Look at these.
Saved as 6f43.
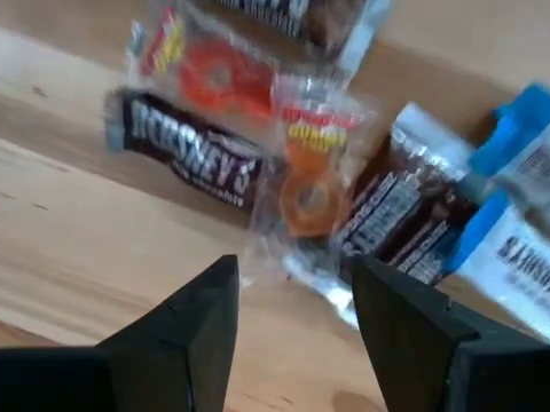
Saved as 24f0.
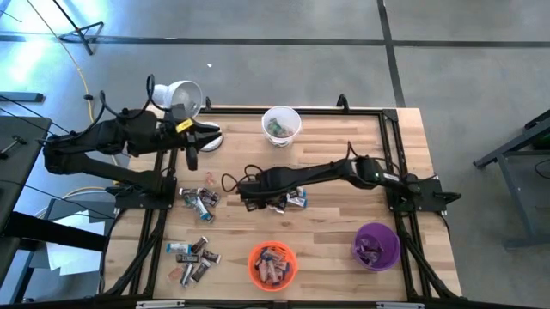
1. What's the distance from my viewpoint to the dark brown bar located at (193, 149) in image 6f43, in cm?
14.5
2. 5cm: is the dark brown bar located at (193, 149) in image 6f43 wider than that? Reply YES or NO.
NO
